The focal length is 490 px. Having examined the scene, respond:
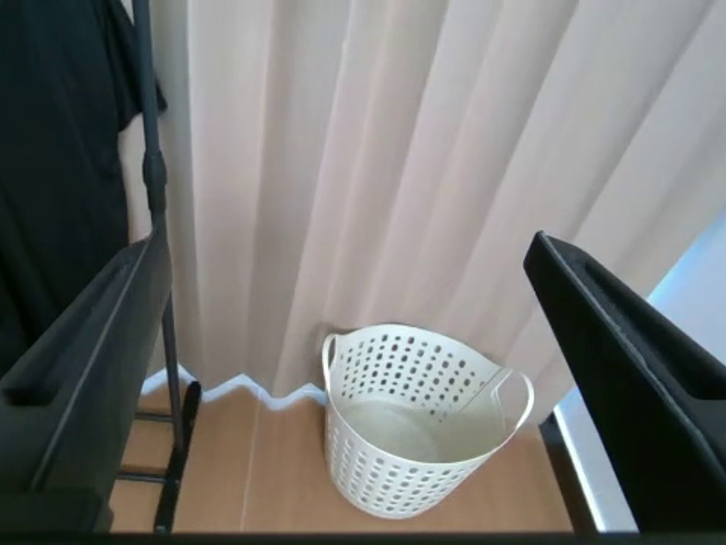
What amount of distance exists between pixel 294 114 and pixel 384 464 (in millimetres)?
689

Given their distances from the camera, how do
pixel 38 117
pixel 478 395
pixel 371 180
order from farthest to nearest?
pixel 478 395 > pixel 371 180 > pixel 38 117

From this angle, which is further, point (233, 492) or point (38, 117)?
point (233, 492)

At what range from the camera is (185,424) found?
1178mm

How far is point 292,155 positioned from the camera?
2.976 feet

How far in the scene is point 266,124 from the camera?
86.0 centimetres

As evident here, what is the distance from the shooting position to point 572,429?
4.124ft

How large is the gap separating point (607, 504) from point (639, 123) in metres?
0.789

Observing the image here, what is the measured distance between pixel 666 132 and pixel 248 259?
827 millimetres

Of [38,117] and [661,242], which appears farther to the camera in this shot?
[661,242]

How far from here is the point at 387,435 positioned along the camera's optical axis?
1286 millimetres

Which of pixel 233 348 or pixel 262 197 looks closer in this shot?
pixel 262 197

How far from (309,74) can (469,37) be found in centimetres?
25.6

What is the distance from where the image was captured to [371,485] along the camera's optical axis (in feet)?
3.434

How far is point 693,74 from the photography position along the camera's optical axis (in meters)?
0.826

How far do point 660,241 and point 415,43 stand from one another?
64.4 cm

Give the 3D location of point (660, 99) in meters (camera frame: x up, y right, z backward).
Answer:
(0.288, 0.490, -0.853)

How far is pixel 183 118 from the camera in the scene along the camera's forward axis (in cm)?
83.7

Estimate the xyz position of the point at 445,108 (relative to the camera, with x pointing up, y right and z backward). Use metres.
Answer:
(0.282, 0.139, -0.854)

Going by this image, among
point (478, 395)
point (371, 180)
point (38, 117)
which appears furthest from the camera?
point (478, 395)

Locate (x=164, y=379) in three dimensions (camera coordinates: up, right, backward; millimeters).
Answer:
(-282, -527, -1240)

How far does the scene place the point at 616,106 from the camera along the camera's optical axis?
86.1cm

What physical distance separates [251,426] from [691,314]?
1.003 meters
